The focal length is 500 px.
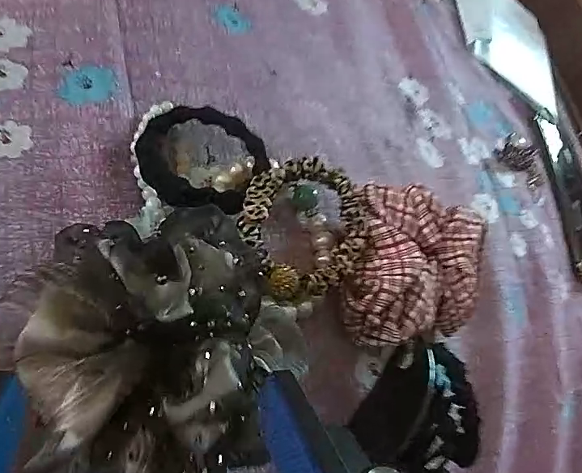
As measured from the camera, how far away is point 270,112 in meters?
0.25

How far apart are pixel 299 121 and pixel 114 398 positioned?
0.584 feet

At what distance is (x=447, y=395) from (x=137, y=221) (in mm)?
145

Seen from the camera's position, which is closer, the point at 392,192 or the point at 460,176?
the point at 392,192

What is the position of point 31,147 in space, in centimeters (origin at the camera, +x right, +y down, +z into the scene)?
(-10.2, -3.7, 17.7)

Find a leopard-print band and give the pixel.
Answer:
(301, 220)

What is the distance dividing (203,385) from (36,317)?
0.05 m

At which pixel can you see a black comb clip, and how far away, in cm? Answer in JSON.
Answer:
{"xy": [424, 406], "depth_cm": 18.2}

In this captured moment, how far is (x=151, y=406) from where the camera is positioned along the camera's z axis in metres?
0.13

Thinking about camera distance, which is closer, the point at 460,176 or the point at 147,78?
the point at 147,78

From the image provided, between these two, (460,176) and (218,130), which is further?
(460,176)

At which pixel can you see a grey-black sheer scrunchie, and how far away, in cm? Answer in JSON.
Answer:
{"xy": [139, 350], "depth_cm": 13.1}

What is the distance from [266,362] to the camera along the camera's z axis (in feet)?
0.50

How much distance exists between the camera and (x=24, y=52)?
19.2cm

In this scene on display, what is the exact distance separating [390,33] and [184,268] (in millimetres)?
289

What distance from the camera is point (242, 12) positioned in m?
0.28

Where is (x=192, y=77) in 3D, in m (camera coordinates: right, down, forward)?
(-0.046, -0.079, 0.234)

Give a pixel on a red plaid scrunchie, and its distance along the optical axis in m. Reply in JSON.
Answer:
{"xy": [406, 269], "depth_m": 0.211}

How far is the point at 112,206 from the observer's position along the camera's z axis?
0.18 m

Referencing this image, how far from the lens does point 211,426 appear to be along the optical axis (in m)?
0.13

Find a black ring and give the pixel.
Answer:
[200, 157]

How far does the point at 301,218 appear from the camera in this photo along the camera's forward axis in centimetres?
23.1
